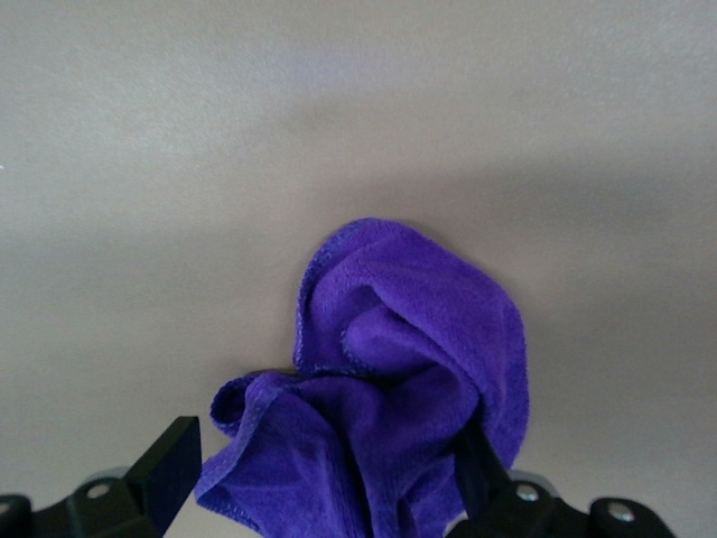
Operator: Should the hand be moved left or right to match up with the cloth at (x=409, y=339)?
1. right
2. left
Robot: 1
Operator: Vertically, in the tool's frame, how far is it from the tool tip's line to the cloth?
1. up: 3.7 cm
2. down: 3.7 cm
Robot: 1
